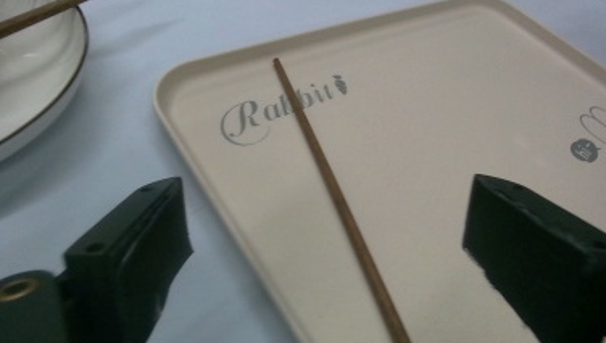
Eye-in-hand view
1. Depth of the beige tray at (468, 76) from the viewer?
29.1 cm
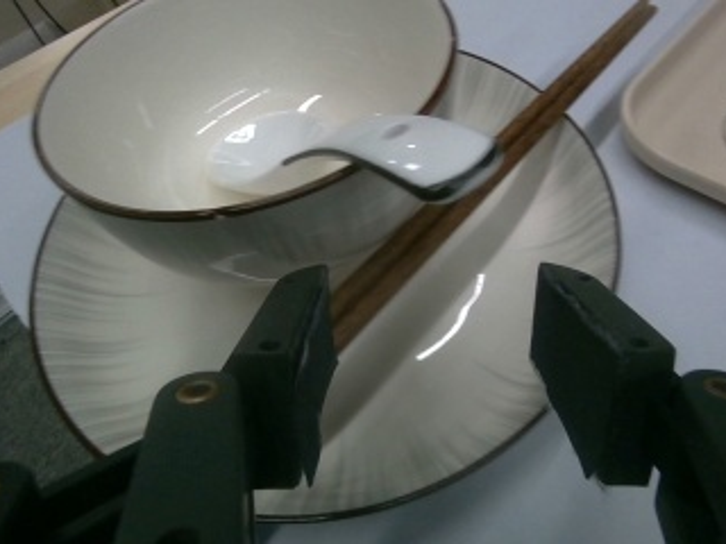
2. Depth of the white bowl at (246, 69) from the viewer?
17.4 cm
